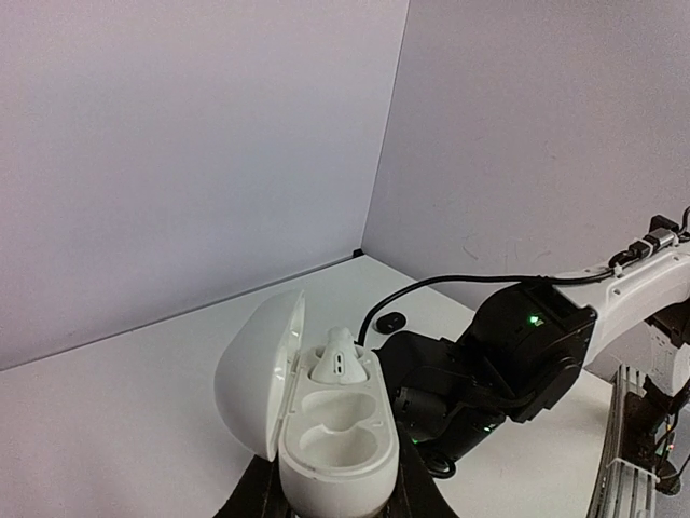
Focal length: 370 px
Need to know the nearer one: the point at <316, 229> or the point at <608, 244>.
point at <608, 244>
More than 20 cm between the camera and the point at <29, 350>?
Yep.
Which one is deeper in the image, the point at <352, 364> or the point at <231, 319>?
point at <231, 319>
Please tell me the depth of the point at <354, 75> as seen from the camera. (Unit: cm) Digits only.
74.2
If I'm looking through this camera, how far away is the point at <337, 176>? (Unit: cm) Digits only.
84.1
